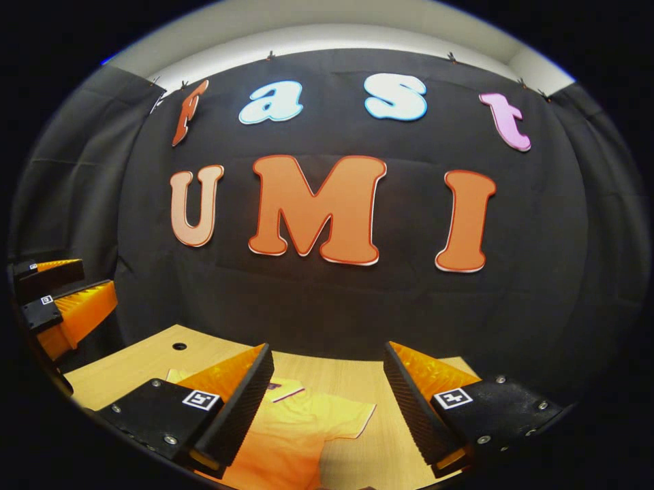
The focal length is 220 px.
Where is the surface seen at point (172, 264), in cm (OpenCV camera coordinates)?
(-55.4, 7.5, 64.0)

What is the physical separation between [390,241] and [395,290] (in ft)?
0.479

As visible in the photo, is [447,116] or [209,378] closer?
[209,378]

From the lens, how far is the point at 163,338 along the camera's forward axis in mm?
531

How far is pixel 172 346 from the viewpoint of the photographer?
50.3cm

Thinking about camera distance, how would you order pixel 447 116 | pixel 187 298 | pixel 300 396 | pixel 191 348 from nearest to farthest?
pixel 300 396 → pixel 447 116 → pixel 191 348 → pixel 187 298

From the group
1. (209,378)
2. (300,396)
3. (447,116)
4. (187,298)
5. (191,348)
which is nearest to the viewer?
(209,378)

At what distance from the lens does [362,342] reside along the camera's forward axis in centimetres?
57.3

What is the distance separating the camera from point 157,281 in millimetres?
621

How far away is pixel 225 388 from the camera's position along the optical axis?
0.075m

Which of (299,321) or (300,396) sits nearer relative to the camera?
(300,396)

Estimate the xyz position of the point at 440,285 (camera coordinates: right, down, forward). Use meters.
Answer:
(0.302, 0.120, 0.517)

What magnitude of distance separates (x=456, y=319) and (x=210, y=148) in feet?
3.180

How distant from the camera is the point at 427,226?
19.87 inches

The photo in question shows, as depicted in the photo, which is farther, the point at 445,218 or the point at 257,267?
the point at 257,267

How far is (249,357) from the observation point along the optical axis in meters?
0.114

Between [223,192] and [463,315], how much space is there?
0.815 metres

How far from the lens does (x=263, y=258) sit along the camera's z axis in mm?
578

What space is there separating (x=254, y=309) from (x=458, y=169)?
2.418 feet

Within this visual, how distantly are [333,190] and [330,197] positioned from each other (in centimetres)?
2.1

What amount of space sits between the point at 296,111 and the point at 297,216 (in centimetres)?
36.1

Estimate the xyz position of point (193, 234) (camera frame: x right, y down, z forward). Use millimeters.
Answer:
(-429, -41, 611)

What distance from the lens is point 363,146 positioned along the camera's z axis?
0.509m
